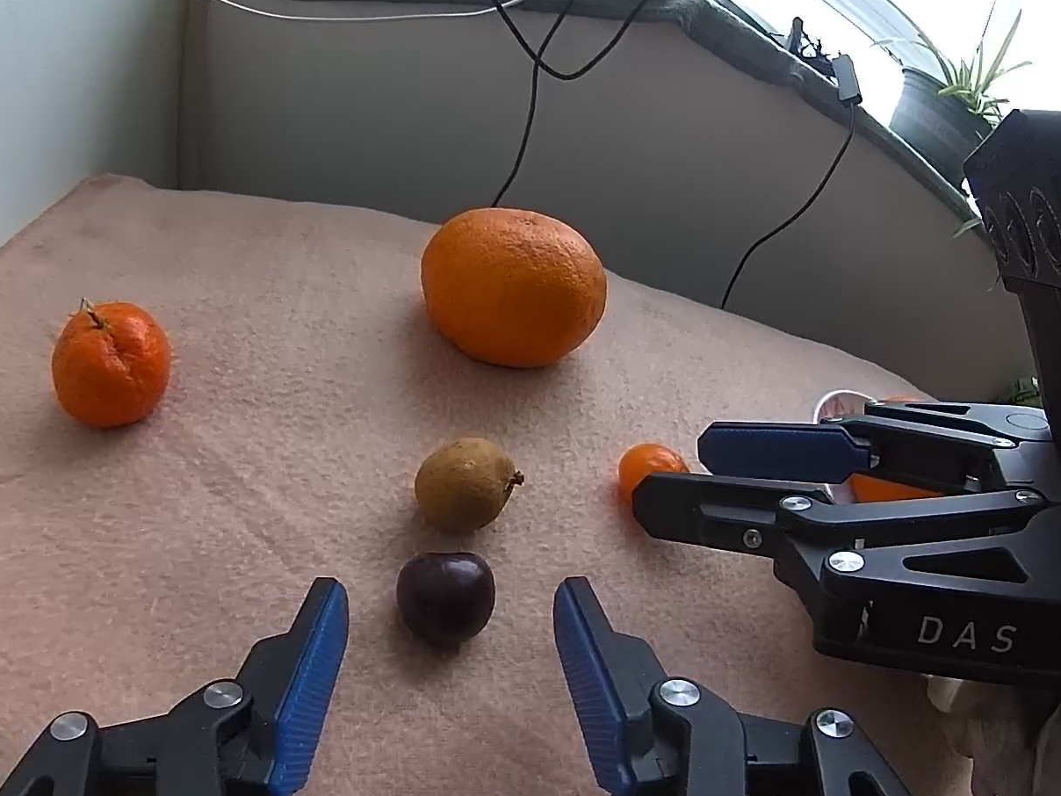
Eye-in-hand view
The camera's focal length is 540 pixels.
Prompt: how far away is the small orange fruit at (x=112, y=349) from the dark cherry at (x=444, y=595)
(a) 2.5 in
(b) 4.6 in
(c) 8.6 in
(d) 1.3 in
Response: (b)

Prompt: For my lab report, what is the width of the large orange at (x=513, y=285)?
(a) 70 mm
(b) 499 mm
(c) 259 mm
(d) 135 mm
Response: (a)

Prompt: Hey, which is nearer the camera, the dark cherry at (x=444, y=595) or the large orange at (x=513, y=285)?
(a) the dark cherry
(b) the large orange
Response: (a)

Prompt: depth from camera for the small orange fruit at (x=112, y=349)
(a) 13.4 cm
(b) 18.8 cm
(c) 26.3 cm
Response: (a)

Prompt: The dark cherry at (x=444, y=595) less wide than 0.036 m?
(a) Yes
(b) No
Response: (a)

